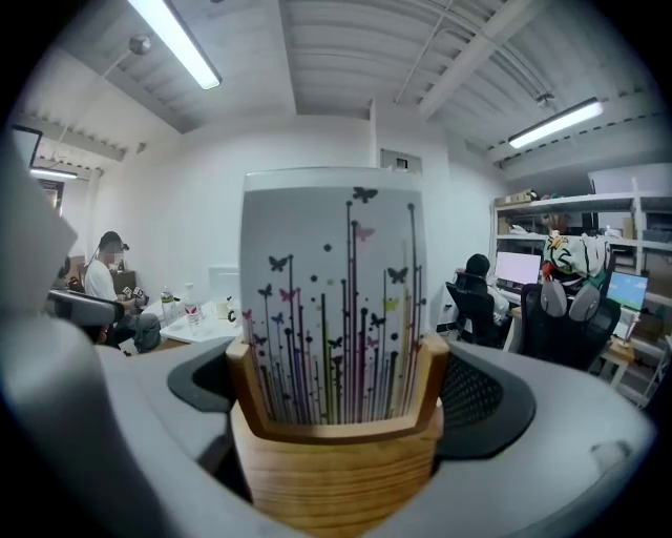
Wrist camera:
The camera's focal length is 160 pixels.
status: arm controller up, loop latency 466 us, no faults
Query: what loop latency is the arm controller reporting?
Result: It's reporting a loop latency of 466 us.
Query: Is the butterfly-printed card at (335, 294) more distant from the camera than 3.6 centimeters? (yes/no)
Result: yes
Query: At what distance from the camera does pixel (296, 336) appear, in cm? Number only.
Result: 7.4
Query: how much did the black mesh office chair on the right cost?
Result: Can't tell from a photo.
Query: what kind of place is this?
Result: It looks like an office or workshop space with white walls, desks and monitors.
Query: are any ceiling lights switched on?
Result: Yes, there are lit tube lights on the ceiling.
